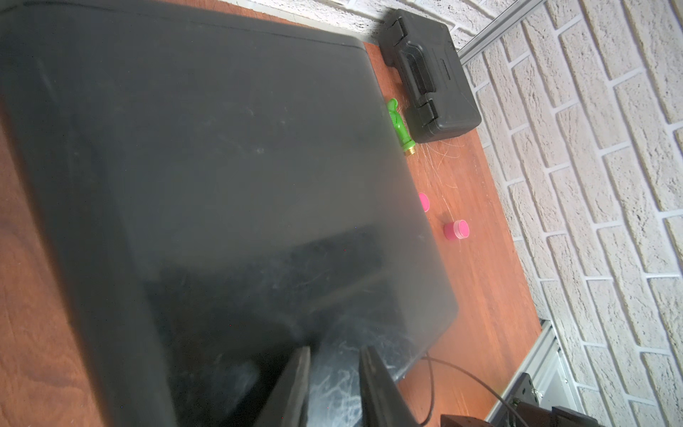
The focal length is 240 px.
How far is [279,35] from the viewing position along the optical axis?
0.420 feet

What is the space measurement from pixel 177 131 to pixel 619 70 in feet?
2.505

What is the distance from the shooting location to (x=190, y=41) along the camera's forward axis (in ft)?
0.340

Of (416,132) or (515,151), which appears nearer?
(416,132)

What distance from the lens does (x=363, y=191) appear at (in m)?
0.137

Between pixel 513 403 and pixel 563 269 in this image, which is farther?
pixel 563 269

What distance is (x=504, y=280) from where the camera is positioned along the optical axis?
1.807ft

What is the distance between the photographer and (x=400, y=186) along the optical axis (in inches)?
6.16

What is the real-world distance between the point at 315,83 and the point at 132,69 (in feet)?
0.265

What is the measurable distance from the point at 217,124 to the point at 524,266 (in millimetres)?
820

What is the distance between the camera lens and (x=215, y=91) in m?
0.104

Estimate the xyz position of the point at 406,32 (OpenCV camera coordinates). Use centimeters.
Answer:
(12.8, -32.1, 43.8)

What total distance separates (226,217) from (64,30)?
3.18 inches

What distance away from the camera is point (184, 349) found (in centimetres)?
7.7

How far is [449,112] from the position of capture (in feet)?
1.498

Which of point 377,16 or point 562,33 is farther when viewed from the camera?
point 562,33

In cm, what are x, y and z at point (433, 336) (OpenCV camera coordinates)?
(5.6, 6.4, 13.9)
